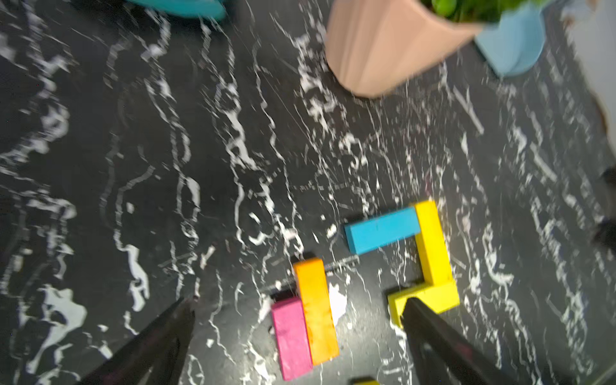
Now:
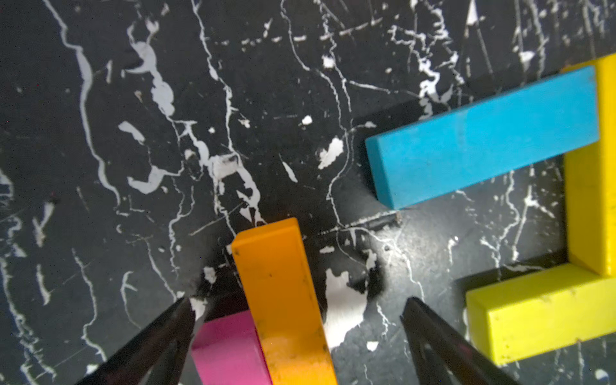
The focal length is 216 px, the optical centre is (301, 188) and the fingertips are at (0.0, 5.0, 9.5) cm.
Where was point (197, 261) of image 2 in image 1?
[273, 278]
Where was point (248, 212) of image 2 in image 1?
[298, 255]
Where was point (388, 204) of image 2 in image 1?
[354, 252]
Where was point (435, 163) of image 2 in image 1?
[370, 236]
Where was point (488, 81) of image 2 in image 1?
[385, 207]
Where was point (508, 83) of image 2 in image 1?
[392, 209]
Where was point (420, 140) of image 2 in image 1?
[364, 227]
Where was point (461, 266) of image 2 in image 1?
[384, 284]
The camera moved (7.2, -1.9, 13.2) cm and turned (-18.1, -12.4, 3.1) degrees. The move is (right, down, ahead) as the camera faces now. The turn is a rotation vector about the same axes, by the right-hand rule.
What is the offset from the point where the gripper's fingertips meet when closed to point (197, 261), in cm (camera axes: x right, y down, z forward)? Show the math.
Same point in image 1: (273, 278)
Lens distortion: small
Without the rotation = (273, 278) rotated by (18.1, 12.4, -3.1) degrees = (323, 205)
Parallax in x = 323 - 197 = 126 px
Pixels from centre = 323 - 301 = 22 px
Depth = (focal length × move right - pixels from centre × move ahead) / parallax = (216 × 7.2 - 22 × 13.2) / 126 = (1555.2 - 290.4) / 126 = 1264.8 / 126 = 10.0 cm
Right of the camera ≈ -4.9 cm
Down from the camera ≈ 3.2 cm
From the fingertips = (right, down, depth) - fingertips = (-4.9, 3.2, 10.0) - (0.0, 5.0, 9.5) = (-4.9, -1.8, 0.5) cm
Between the fingers? maybe
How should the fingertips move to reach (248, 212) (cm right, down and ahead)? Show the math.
Same point in image 1: (298, 255)
Lens distortion: small
Without the rotation = (298, 255) rotated by (18.1, 12.4, -3.1) degrees = (347, 184)
Parallax in x = 347 - 248 = 99 px
Pixels from centre = 347 - 301 = 46 px
Depth = (focal length × move right - pixels from centre × move ahead) / parallax = (216 × 7.2 - 46 × 13.2) / 99 = (1555.2 - 607.2) / 99 = 948 / 99 = 9.6 cm
Right of the camera = (x - centre x) × depth / focal length = (248 - 301) × 9.6 / 216 = -2.4 cm
Down from the camera = (y - centre y) × depth / focal length = (212 - 188) × 9.6 / 216 = 1.1 cm
From the fingertips = (right, down, depth) - fingertips = (-2.4, 1.1, 9.6) - (0.0, 5.0, 9.5) = (-2.4, -3.9, 0.1) cm
Between the fingers? no
